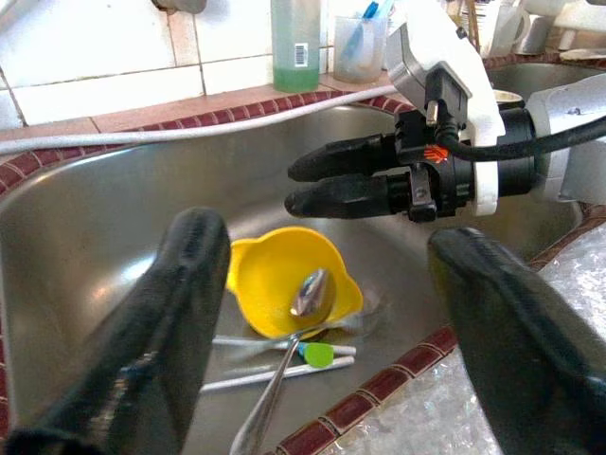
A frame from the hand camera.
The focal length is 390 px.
At which pixel can you see the metal spoon, and how far away, in millimetres? Answer 'not visible' if you can't see it.
x=310, y=293, 346 mm

How far off is the yellow bowl from whoever took this picture (millimetres)? Use a full sentence. Answer 'not visible' if you can't see it.
The z-distance from the camera to the yellow bowl is 369 mm.

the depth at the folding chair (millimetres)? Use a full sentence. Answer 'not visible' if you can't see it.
not visible

The spot at pixel x=297, y=356 and the spot at pixel x=131, y=75: which one is nearer to the camera? Use a full sentence.
Comparing the spot at pixel x=297, y=356 with the spot at pixel x=131, y=75, the nearer to the camera is the spot at pixel x=297, y=356.

